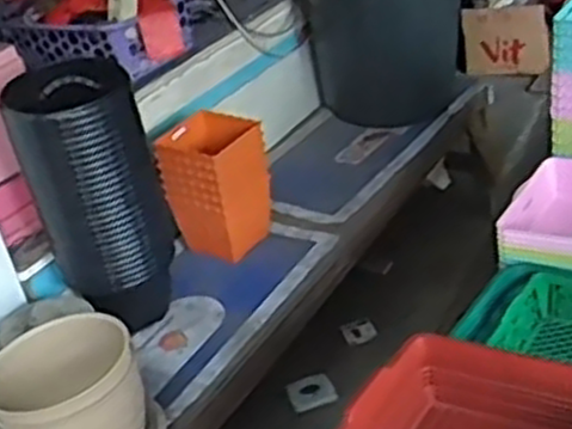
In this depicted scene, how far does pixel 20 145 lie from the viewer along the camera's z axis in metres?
1.585

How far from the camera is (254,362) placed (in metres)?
1.747

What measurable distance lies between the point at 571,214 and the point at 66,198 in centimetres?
90.9

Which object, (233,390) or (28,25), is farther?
(28,25)

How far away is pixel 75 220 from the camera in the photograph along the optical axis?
1.658 m

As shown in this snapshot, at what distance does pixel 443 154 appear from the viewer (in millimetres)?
2622

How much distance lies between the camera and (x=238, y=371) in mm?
1728

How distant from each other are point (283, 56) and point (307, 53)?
104mm

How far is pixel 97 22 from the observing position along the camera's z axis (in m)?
1.925

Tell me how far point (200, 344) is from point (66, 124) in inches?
20.80

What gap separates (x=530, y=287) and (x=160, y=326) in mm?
797

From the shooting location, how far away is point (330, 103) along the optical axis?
8.441ft

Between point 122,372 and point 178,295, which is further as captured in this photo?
point 178,295

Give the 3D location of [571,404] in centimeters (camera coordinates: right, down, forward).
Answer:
(37.3, 24.8, 112.8)

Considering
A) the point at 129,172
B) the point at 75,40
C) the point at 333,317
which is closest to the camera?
the point at 129,172

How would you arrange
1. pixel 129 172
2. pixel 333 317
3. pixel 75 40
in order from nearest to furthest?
pixel 129 172, pixel 75 40, pixel 333 317

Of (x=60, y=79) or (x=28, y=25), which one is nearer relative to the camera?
(x=60, y=79)

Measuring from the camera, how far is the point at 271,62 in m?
2.345

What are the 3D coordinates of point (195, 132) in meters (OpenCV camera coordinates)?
(-0.193, -0.175, 1.940)

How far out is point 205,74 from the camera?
212.4cm

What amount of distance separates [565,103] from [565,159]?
0.105 m

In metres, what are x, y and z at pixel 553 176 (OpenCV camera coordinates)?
(0.485, -0.069, 1.593)

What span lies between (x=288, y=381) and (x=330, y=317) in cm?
25.2
